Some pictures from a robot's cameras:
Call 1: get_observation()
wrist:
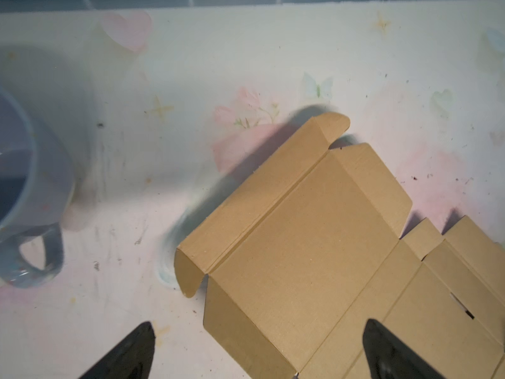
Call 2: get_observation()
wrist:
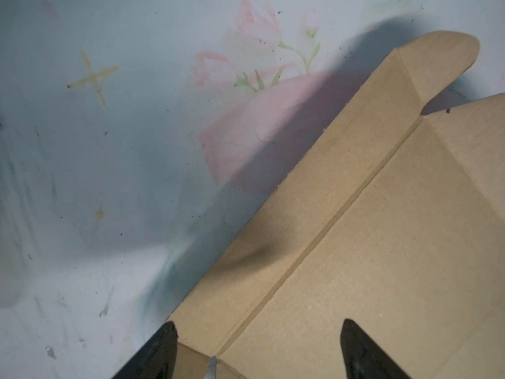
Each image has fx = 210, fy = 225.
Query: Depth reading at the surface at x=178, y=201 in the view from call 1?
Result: Roughly 23.2 cm
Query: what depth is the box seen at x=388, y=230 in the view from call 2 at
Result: Roughly 13.8 cm
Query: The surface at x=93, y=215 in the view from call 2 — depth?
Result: Roughly 13.5 cm
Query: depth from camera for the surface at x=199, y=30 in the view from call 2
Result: Roughly 13.7 cm
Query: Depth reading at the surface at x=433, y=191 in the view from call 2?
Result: Roughly 14.1 cm
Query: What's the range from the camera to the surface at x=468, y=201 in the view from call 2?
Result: Roughly 14.4 cm
